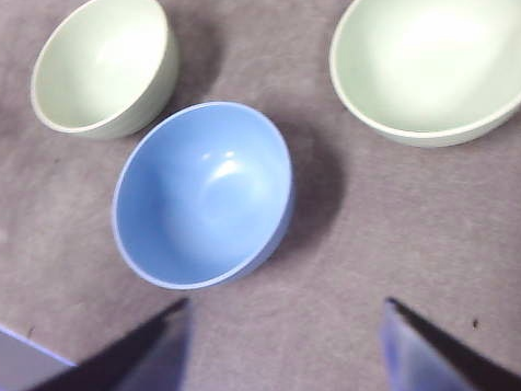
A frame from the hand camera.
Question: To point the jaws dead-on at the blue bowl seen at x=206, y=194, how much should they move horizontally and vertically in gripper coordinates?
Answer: Left by 66 mm; down by 56 mm

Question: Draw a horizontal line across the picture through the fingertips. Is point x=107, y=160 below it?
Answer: No

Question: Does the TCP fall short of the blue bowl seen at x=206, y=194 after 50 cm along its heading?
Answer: No

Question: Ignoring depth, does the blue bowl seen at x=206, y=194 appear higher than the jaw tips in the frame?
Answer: Yes

